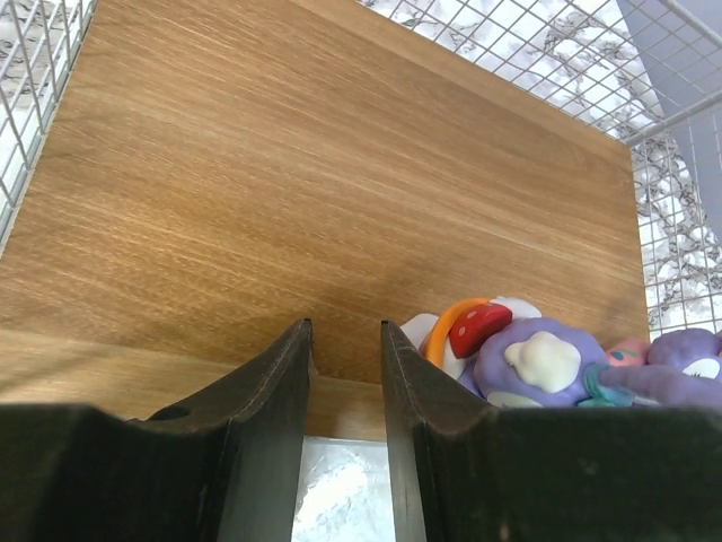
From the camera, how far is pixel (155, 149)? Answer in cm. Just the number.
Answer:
14.6
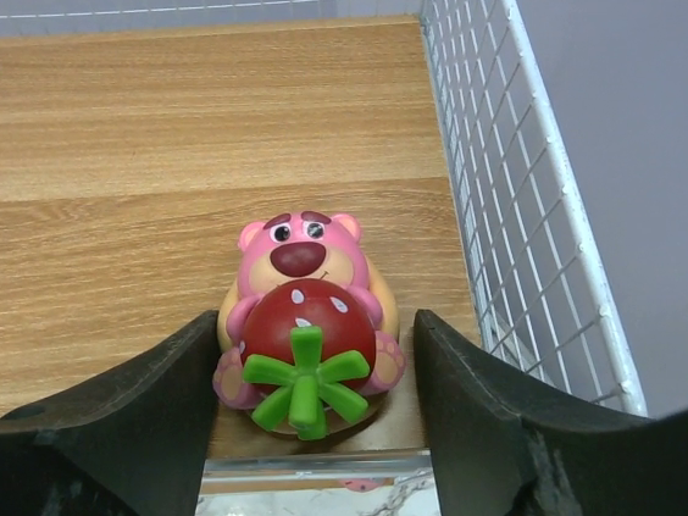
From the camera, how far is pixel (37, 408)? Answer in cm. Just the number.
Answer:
7.6
